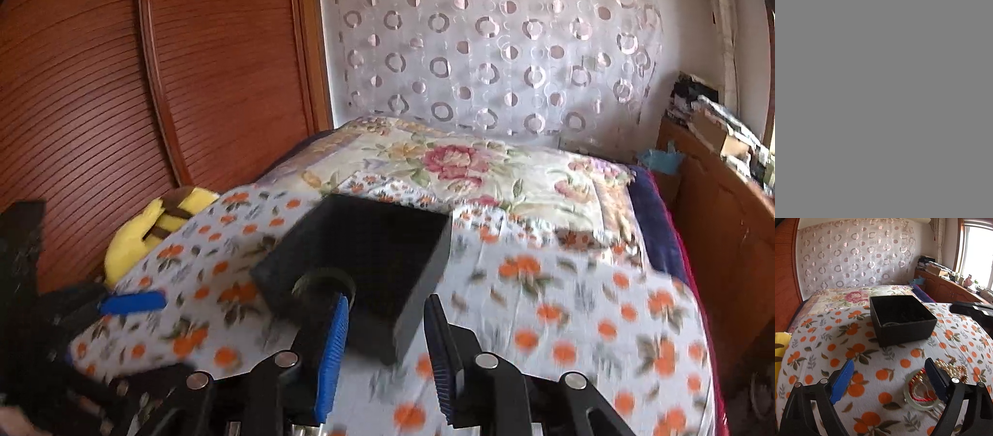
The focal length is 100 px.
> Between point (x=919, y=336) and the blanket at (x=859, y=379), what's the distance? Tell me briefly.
Approximately 0.149 meters.
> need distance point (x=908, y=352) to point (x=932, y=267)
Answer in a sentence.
I'd say 1.929 meters.
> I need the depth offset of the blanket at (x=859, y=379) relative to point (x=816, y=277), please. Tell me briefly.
Just about -1.371 meters.
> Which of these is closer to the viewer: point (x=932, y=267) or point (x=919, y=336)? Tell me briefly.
Point (x=919, y=336).
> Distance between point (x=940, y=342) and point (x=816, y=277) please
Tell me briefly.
Close to 2.201 meters.
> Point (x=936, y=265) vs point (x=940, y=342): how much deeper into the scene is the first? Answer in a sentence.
Depth difference is 1.178 meters.
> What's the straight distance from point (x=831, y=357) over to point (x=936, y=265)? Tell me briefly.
1.965 meters
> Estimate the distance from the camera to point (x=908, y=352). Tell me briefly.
Looks like 0.202 meters.
